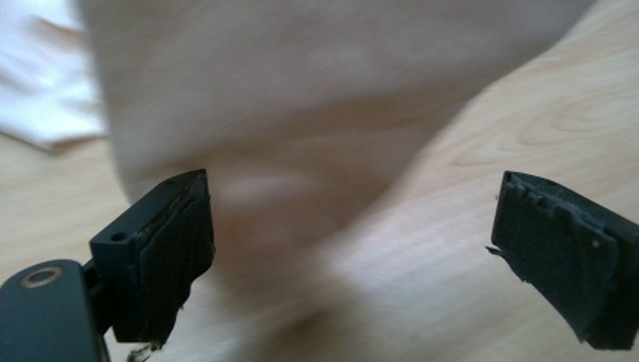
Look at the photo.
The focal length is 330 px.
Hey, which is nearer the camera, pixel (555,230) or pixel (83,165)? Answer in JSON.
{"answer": "pixel (555,230)"}
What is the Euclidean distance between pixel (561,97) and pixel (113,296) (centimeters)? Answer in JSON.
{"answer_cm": 27.0}
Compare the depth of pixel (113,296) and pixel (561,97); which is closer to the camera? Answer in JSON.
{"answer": "pixel (113,296)"}
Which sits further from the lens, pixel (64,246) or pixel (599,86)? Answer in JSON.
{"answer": "pixel (599,86)"}
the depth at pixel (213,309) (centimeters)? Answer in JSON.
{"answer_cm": 12.6}
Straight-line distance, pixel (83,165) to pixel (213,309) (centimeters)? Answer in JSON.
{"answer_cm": 11.2}
